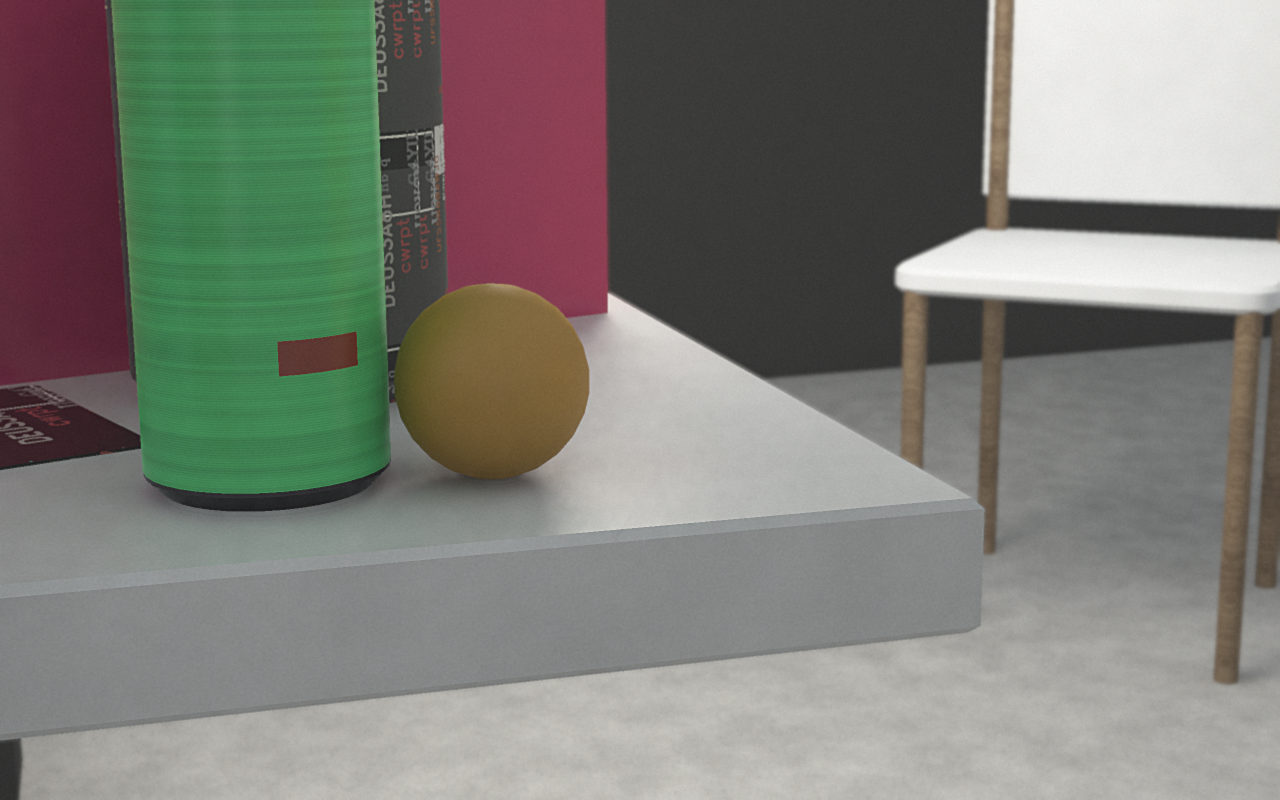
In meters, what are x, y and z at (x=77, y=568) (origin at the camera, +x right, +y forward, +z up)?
(-0.105, 0.343, -0.031)

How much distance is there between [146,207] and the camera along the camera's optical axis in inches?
14.52

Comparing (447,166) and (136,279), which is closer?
(136,279)

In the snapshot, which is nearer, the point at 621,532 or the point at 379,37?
the point at 621,532

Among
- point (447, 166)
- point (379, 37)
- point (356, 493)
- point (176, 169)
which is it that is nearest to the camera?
point (176, 169)

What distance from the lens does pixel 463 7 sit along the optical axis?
0.56 m

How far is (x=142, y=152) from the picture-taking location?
36.6 centimetres

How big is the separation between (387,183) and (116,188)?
3.88 inches

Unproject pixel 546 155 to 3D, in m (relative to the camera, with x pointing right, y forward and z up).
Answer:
(-0.030, 0.591, 0.079)

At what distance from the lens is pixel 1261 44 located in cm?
231.9

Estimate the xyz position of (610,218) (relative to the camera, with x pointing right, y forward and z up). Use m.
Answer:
(-0.058, 3.608, 0.357)

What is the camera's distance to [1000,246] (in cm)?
234.3

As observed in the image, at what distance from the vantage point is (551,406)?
0.39 meters

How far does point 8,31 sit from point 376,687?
236mm

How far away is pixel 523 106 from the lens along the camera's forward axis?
58.4 cm

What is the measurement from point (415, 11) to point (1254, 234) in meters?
3.96

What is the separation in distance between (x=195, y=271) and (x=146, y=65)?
0.136 ft

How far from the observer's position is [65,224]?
50.8 cm

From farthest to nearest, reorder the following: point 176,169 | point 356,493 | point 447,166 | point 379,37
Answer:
point 447,166, point 379,37, point 356,493, point 176,169

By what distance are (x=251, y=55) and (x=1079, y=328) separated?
3823mm

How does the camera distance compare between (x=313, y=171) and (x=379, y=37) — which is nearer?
(x=313, y=171)

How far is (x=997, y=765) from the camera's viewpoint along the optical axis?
1.89 m

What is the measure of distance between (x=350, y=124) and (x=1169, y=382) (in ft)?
11.65
